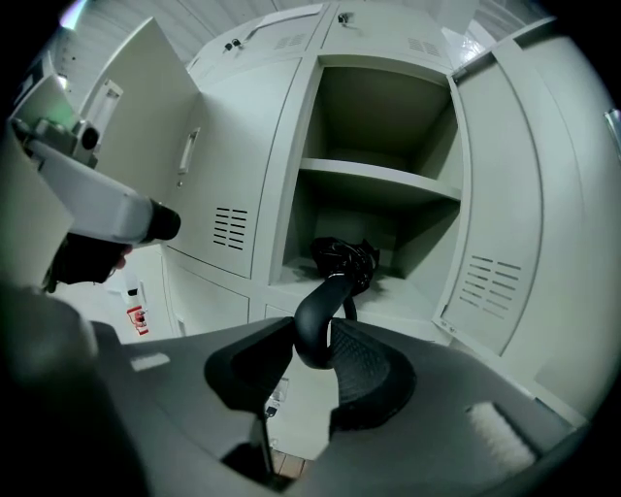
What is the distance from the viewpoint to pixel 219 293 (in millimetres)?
228

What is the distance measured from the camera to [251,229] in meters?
0.20

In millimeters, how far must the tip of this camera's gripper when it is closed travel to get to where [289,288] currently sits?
107

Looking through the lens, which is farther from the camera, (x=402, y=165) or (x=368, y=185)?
(x=402, y=165)

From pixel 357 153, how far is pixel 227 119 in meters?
0.49

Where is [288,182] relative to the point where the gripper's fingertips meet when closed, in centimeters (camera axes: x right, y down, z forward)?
(-2.5, -14.4, 8.7)

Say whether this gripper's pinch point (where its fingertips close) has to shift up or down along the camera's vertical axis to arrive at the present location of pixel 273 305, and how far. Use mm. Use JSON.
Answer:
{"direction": "down", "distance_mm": 33}

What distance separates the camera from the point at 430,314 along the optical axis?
18.0 cm

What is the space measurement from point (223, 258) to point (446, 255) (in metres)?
0.38

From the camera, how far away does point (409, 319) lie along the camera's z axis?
166 millimetres

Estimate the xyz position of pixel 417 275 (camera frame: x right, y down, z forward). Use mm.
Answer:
(254, 68, 302)

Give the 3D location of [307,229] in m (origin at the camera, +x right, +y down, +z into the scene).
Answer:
(-0.013, -0.054, 0.456)

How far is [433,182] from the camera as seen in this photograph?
18.2 cm

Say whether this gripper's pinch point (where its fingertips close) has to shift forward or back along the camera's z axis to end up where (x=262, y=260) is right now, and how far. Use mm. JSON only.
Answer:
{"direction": "forward", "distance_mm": 94}

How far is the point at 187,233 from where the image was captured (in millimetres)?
237

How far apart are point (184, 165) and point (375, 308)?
0.45 metres

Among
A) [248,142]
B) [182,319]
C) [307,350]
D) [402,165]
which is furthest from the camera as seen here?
[402,165]

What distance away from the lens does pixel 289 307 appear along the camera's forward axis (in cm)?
19.8

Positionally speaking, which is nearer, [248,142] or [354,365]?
[354,365]

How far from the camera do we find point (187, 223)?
0.24 meters

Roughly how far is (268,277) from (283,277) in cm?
5.3

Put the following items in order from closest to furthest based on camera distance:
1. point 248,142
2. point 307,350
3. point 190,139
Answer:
point 307,350
point 248,142
point 190,139

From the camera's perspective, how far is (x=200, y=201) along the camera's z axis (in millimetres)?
223

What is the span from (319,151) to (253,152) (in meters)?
0.27

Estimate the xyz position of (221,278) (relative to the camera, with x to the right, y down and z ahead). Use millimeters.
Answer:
(-152, 53, 223)

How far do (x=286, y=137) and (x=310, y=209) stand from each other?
0.899ft

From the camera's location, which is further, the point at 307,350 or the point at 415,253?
the point at 415,253
